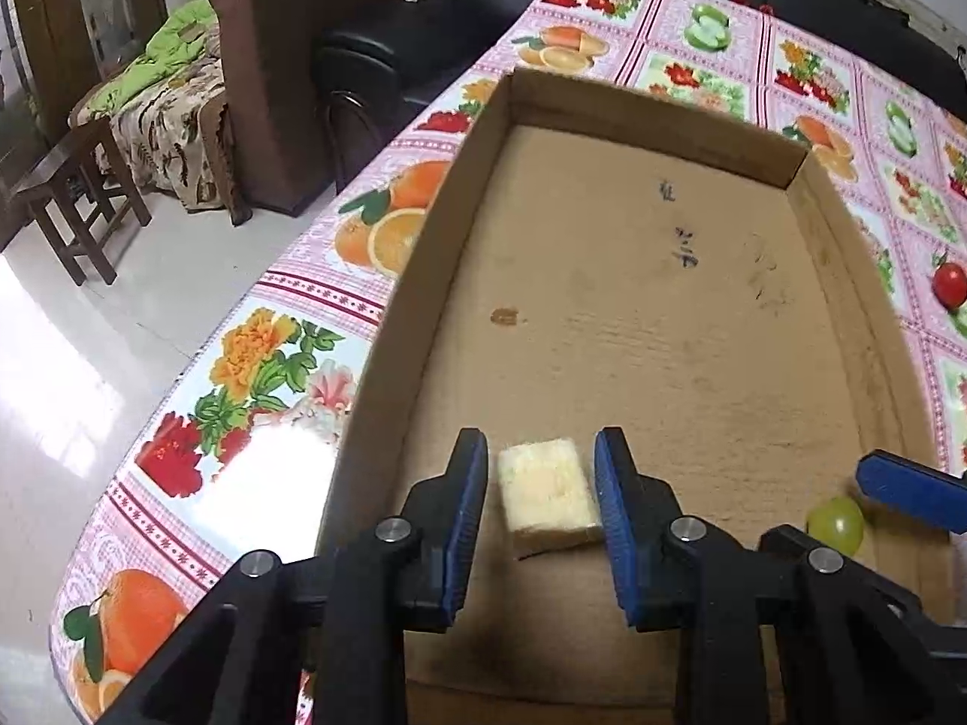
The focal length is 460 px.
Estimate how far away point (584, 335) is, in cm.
18.2
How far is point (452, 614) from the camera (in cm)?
6.7
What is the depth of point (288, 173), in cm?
117.0
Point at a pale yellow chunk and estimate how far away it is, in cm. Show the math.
Position in the image: (548, 499)
Opposite edges: (503, 506), (588, 485)
Span in pixels = √((588 - 503)² + (506 - 485)²) = 88 px
True span ≈ 2.3 cm
Depth = focal length × true span / span in pixels = 460 × 2.3 / 88 = 12.0 cm
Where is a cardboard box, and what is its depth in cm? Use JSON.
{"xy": [648, 266], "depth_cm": 21.0}
